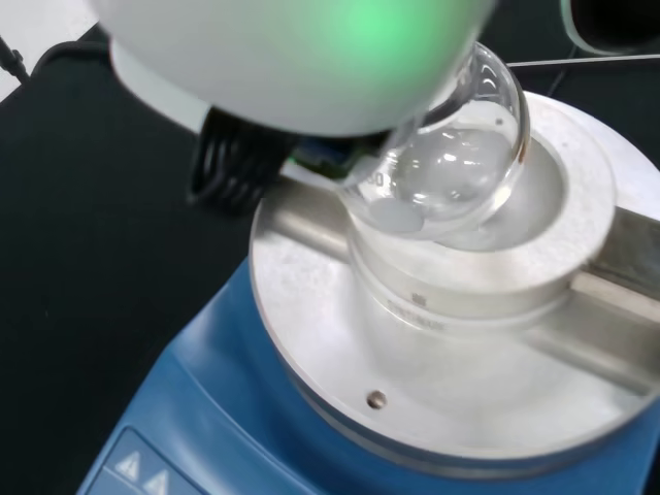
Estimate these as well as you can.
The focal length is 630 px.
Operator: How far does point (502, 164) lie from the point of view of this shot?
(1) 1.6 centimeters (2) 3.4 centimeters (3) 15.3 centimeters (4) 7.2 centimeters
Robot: (3)
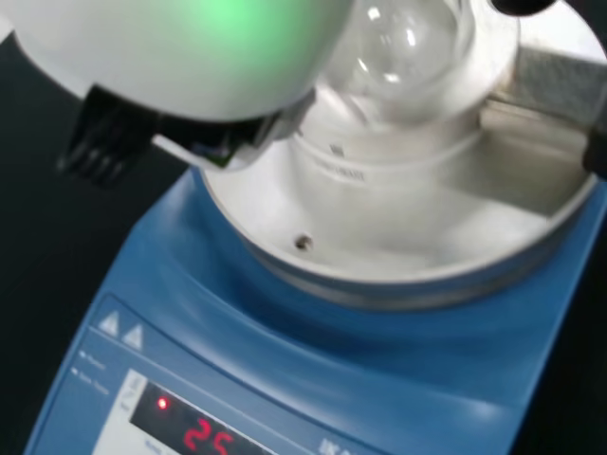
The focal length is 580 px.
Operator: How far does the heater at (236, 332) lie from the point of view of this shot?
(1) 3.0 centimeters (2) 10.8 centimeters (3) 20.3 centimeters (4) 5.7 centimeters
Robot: (3)
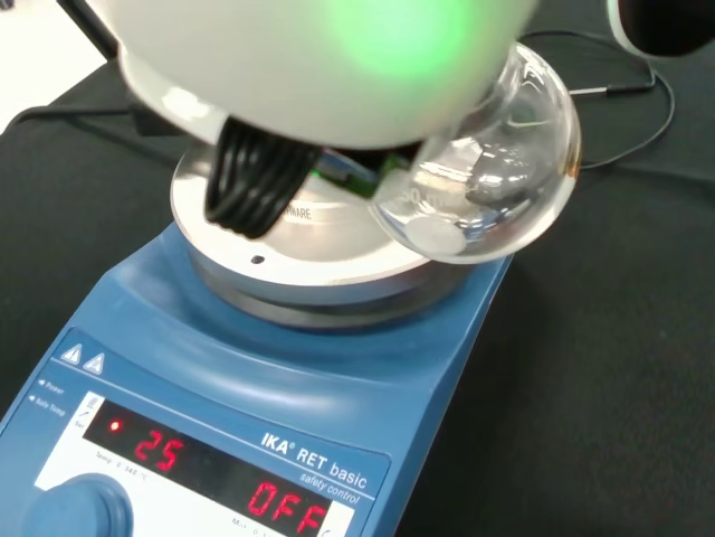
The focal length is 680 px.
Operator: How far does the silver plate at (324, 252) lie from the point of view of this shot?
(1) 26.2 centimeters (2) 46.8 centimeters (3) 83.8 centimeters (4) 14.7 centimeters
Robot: (1)
